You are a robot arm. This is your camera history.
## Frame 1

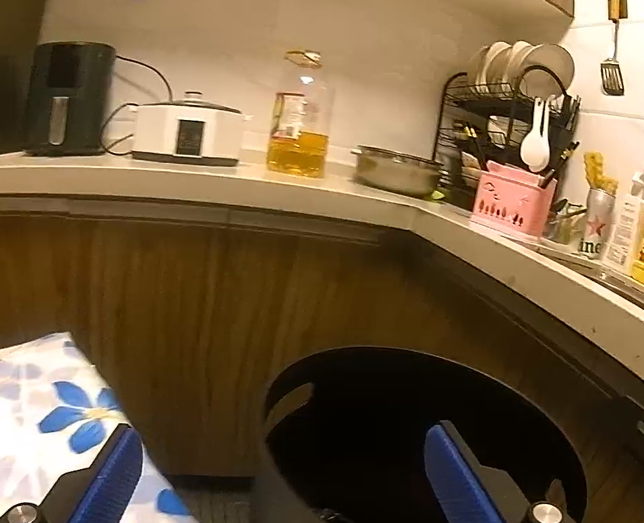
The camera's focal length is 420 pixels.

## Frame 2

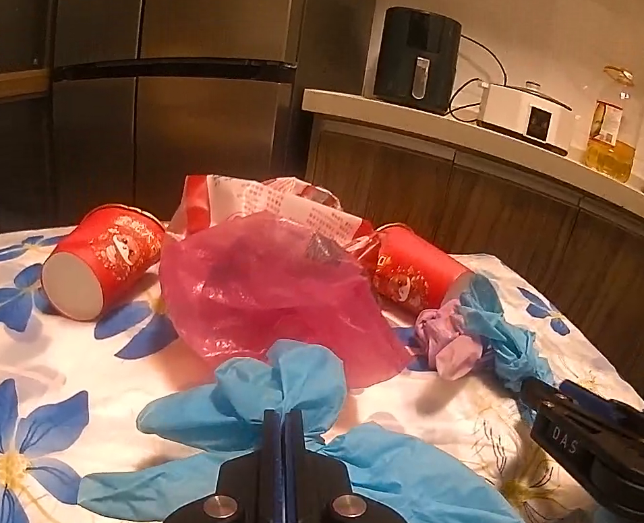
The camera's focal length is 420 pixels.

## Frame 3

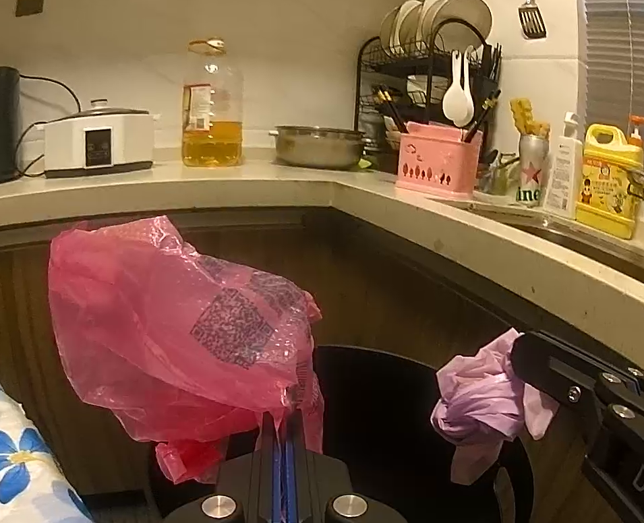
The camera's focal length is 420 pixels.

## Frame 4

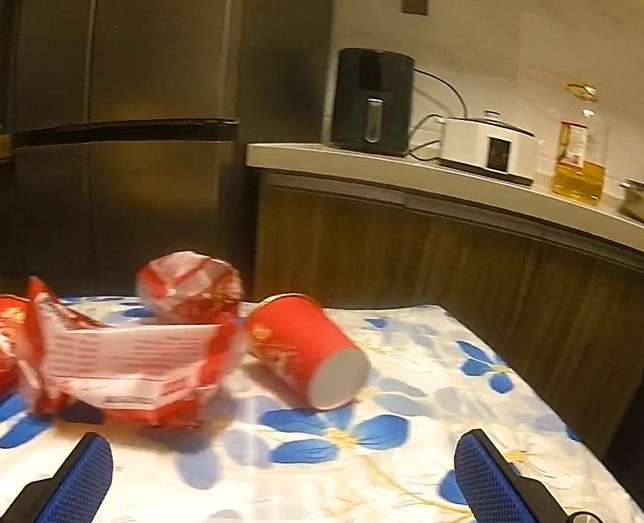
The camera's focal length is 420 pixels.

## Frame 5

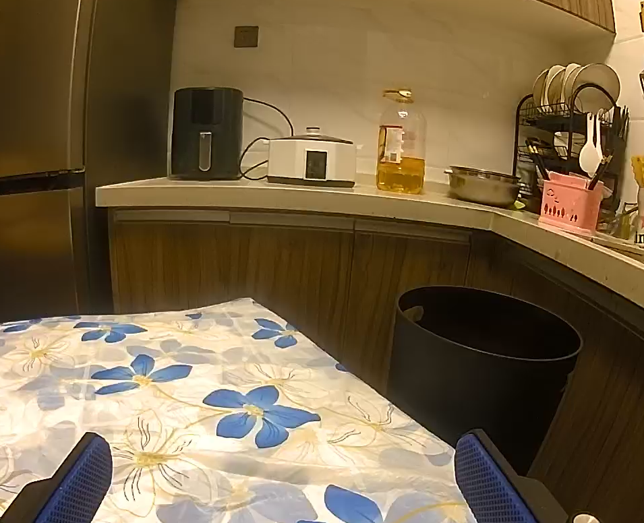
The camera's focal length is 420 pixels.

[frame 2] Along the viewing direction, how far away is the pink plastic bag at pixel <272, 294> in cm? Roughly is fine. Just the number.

19

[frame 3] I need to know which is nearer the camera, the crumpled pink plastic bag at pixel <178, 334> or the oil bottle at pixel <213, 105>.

crumpled pink plastic bag

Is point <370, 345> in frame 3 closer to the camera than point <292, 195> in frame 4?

Yes

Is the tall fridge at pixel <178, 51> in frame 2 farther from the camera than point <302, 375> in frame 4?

Yes

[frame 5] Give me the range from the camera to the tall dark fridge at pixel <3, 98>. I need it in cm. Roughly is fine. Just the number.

73

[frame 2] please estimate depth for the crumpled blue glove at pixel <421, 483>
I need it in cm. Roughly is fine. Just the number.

12

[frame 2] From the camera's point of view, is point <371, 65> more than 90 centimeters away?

Yes

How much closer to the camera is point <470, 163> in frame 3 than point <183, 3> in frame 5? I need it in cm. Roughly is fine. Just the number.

57

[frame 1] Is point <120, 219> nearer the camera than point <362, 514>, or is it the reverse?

point <362, 514>

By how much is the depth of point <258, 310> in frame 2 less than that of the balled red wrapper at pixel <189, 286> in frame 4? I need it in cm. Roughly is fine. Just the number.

16

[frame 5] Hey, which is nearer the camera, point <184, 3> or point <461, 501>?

point <461, 501>

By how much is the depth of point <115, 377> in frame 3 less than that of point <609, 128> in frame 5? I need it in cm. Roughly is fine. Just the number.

96

